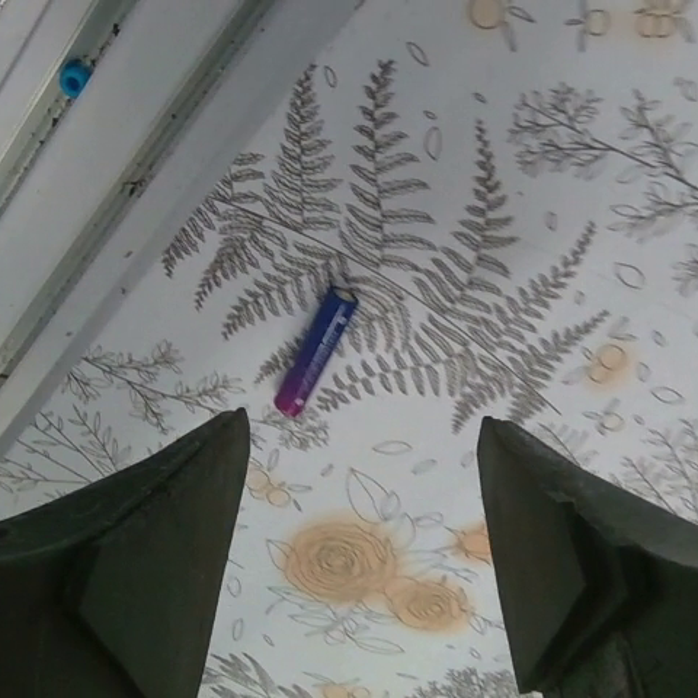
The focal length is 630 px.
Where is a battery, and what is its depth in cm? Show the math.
Position in the image: (336, 309)
Endpoints: (284, 414), (346, 290)
Size in the image = √((346 − 284)² + (414 − 290)²) = 139 px
Real size ≈ 4.3 cm
Distance from the camera = focal length × real size ÷ size in the image = 630 × 4.3 ÷ 139 = 19.5 cm
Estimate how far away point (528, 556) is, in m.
0.103
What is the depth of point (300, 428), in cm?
20.9
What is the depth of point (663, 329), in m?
0.189
